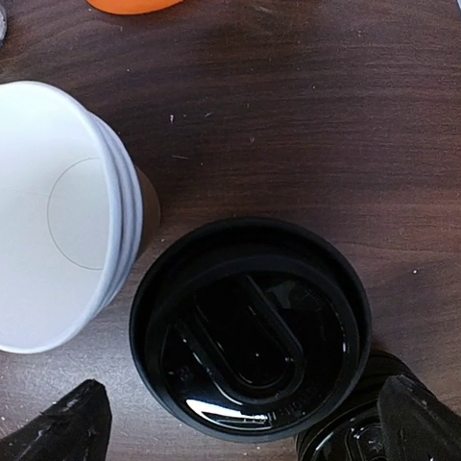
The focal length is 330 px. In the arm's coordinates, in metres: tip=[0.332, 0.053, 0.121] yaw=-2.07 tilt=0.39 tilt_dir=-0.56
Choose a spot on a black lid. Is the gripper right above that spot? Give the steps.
Black lid: pixel (251, 312)
Going straight down, the gripper lands at: (244, 394)
Offset right in the image ≈ 0.003 m
Offset up in the image ≈ 0.029 m
Image right, in the arm's axes = (cos(yaw), sin(yaw)) = (cos(-2.07), sin(-2.07)) = (-0.479, -0.878)
Image up, in the arm's axes = (-sin(yaw), cos(yaw)) = (0.878, -0.479)
Move = offset right · image right + offset up · image up = 0.003 · (-0.479, -0.878) + 0.029 · (0.878, -0.479) = (0.024, -0.017) m
New position = tip + move = (0.332, 0.053) + (0.024, -0.017) = (0.356, 0.036) m
Length of the move = √(0.024² + (-0.017)²) = 0.029 m
Lined up (within 0.02 m)? 0.029 ≥ 0.02, so no
